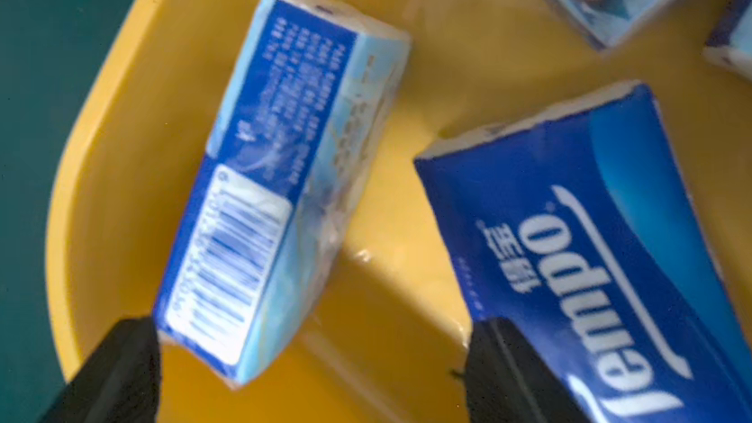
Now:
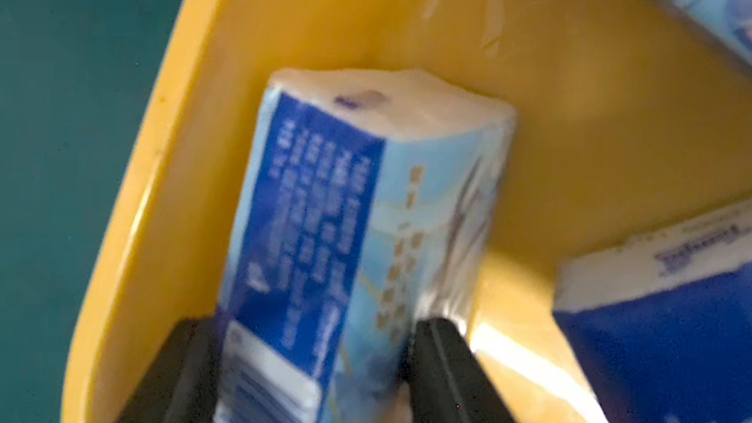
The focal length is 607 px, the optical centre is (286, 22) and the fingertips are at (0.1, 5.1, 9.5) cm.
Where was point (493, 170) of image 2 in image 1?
[398, 76]
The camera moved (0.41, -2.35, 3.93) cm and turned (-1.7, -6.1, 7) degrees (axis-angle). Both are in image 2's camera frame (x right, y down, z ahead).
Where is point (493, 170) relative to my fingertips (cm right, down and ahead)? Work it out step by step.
Match in image 1: (398, 76)
Lens distortion: small
Corrected for the turn = (398, 76) rotated by (1.7, 6.1, -7) degrees = (471, 41)
Disparity in y = 41 − 170 = -129 px
Pixels from centre = 41 − 22 = 19 px
Depth = (focal length × move down − pixels from centre × move ahead) / disparity = (607 × (-2.35) − 19 × 3.93) / (-129) = (-1426.45 − 74.67) / (-129) = -1501.12 / (-129) = 11.6 cm
Right of the camera ≈ 4.0 cm
Down from the camera ≈ 2.6 cm
From the fingertips = (right, down, depth) − fingertips = (4.0, 2.6, 11.6) − (0.1, 5.1, 9.5) = (3.9, -2.5, 2.1) cm
Between the fingers? no
